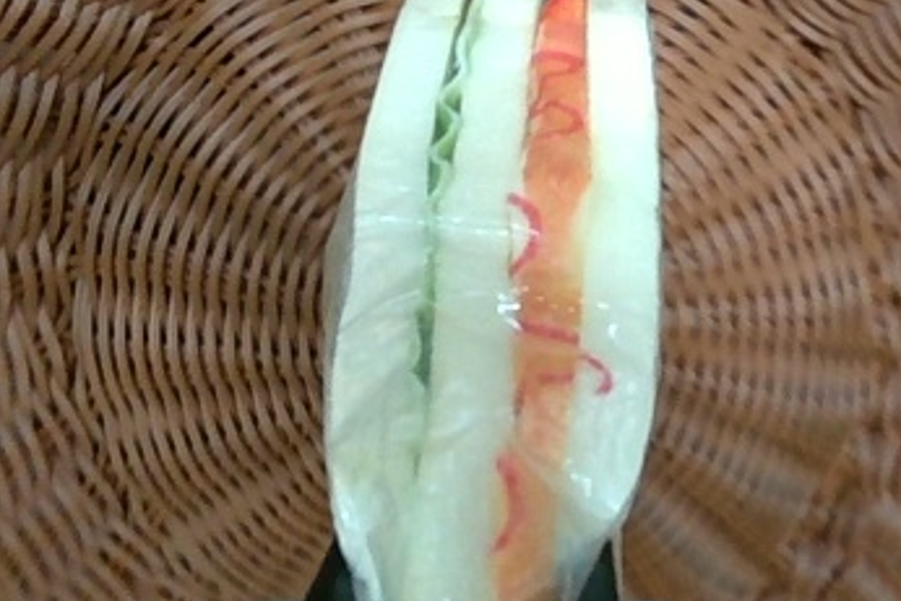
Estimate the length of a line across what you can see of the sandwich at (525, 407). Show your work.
True size ~ 4.6 cm
Edges: (326, 407), (654, 407)
Apparent size = 654 - 326 = 328 px
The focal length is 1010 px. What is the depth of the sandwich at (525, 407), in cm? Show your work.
Depth = focal length * true size / apparent size = 1010 * 4.6 / 328 = 14.2 cm
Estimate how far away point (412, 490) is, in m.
0.137
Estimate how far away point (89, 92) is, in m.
0.254
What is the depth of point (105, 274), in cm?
26.3
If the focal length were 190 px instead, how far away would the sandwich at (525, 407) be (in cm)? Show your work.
Depth = focal length * true size / apparent size = 190 * 4.6 / 328 = 2.7 cm
